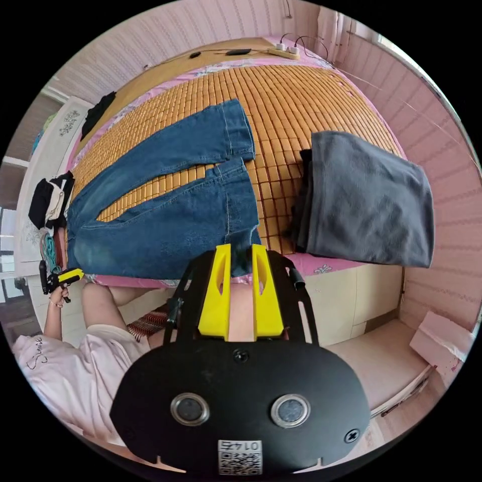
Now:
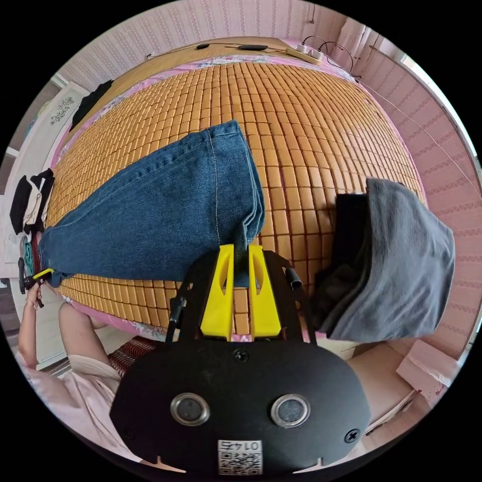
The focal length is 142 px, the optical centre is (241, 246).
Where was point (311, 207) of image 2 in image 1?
[283, 162]
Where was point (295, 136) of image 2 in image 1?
[270, 119]
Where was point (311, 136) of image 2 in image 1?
[282, 117]
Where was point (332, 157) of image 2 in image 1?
[299, 129]
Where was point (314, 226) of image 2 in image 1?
[287, 174]
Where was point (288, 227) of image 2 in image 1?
[267, 176]
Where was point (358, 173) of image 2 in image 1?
hidden
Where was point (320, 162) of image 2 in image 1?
[289, 133]
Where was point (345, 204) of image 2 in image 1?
[305, 154]
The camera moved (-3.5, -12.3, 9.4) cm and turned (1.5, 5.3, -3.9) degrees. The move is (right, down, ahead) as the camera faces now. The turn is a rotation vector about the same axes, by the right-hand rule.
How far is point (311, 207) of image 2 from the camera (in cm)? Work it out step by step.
Match in image 1: (283, 162)
Lens distortion: too large to triangulate
Estimated depth ≈ 22.8 cm
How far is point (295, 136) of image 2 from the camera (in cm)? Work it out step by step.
Match in image 1: (270, 119)
Lens distortion: too large to triangulate
Estimated depth ≈ 24.0 cm
